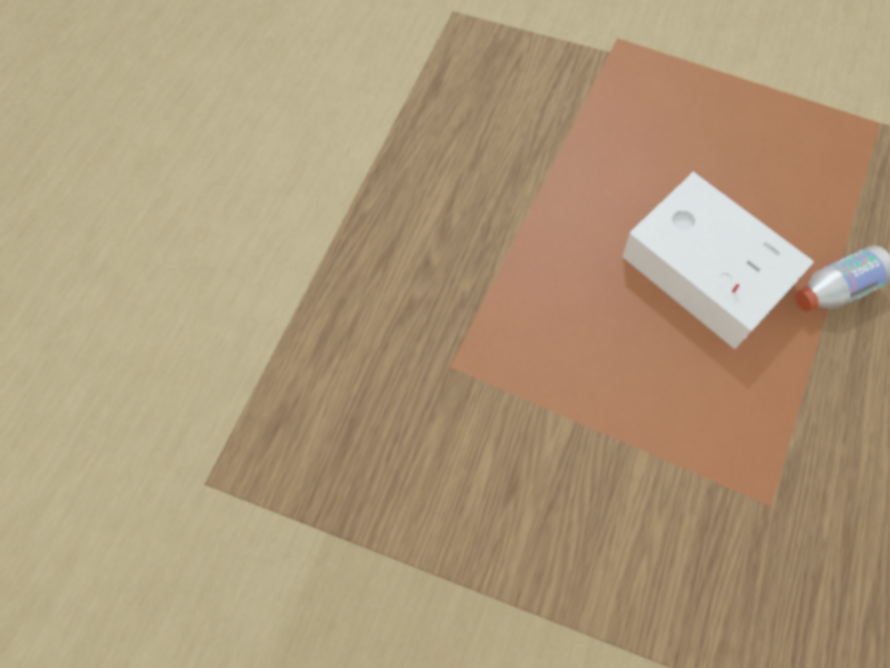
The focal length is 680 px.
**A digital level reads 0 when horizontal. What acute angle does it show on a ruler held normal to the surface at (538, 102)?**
90°.

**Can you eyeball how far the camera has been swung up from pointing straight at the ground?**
22°.

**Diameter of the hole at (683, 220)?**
3 centimetres.

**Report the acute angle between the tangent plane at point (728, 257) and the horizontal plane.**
0°.

